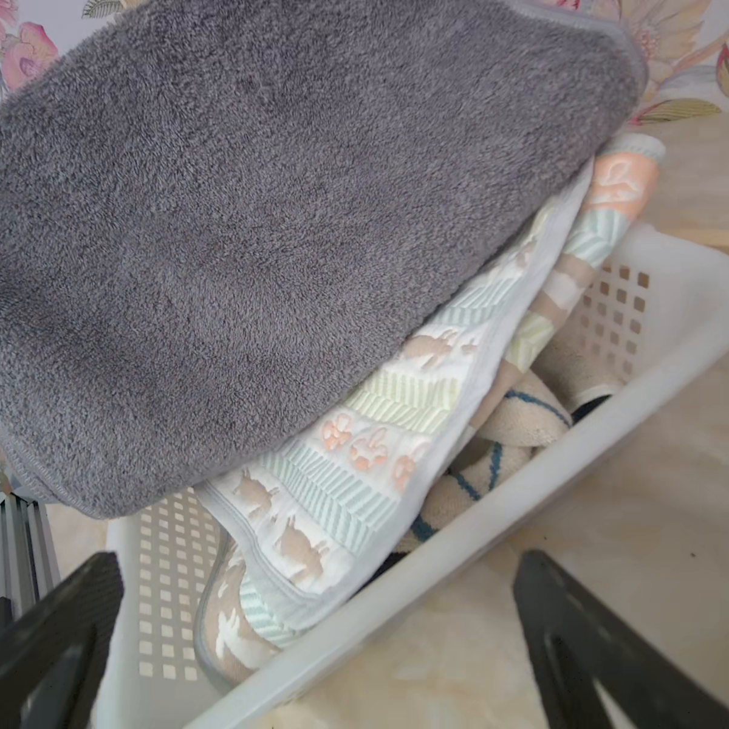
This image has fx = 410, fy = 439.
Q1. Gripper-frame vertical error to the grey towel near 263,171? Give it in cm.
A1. up: 6.9 cm

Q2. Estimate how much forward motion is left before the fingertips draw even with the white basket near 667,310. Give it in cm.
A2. about 12.1 cm

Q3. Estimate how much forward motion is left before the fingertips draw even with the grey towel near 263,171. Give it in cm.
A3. about 18.4 cm

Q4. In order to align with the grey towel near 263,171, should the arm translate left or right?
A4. left

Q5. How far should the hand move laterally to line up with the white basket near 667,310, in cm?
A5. right: 16.7 cm

